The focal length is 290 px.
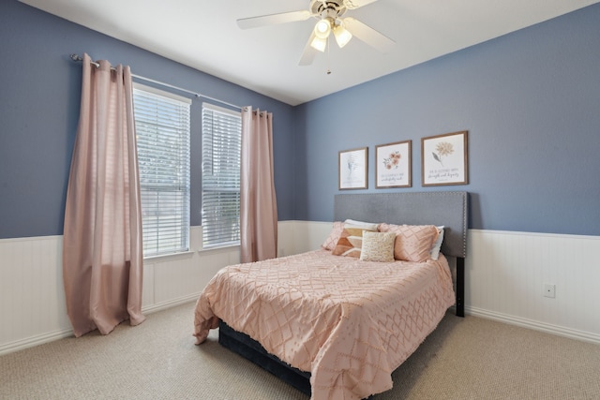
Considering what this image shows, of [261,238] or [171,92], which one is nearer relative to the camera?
[171,92]

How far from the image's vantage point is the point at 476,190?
9.23ft

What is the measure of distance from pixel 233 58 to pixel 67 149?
1775 mm

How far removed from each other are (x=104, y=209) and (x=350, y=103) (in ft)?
9.95

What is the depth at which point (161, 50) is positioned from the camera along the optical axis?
289cm

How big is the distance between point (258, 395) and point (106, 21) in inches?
122

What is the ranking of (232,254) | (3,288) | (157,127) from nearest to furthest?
(3,288)
(157,127)
(232,254)

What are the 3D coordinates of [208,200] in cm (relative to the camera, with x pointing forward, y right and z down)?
(342, -109, 1)

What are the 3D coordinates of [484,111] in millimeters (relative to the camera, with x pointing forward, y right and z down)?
(2770, 1786, -864)

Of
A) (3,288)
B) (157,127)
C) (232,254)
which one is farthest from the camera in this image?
(232,254)

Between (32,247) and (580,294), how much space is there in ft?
14.4

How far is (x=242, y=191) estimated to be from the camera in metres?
3.63

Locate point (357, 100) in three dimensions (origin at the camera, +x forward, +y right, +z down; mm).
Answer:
(3719, 751, -1294)

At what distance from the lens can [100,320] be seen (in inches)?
94.7

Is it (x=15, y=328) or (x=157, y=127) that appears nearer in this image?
(x=15, y=328)

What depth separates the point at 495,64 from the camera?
270 centimetres

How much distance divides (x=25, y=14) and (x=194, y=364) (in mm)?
2950

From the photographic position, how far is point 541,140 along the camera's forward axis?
2.48 metres

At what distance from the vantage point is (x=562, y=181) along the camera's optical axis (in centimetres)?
239

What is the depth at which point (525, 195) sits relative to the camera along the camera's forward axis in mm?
2551

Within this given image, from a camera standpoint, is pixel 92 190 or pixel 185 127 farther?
pixel 185 127

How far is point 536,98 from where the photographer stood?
2.50 meters

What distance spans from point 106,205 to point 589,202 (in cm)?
403
